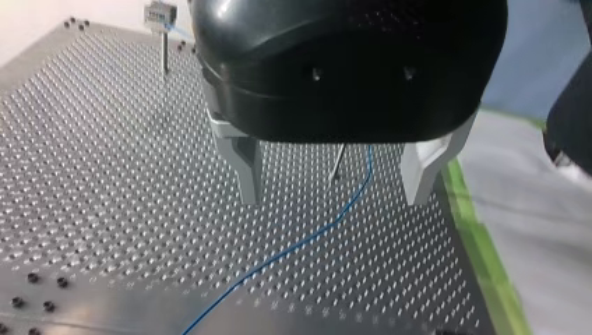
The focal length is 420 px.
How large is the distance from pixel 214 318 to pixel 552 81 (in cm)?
113.1

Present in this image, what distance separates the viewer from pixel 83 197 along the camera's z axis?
0.550m

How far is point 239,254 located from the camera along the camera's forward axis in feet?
1.734

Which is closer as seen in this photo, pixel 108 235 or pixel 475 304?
pixel 108 235

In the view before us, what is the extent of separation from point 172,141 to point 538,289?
1.911ft

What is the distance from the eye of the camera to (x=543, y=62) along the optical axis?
1.189 metres

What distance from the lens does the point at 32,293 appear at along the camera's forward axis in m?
0.435

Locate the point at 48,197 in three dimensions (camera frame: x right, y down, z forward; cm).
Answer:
(-31.9, 2.1, 53.7)

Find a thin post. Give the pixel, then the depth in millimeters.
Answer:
(338, 162), 674 millimeters

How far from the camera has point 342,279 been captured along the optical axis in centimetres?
53.2

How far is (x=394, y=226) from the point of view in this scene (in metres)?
0.628

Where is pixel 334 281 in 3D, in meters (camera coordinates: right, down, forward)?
(0.042, 0.125, 0.528)

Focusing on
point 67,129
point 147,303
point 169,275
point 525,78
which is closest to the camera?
point 147,303

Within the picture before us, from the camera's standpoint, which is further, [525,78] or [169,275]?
[525,78]

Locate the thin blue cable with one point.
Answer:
[293, 247]

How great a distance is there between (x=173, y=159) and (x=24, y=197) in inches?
7.75

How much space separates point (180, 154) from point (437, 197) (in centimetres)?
42.3

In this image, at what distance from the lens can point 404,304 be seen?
0.523 metres

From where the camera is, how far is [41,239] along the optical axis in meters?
0.488
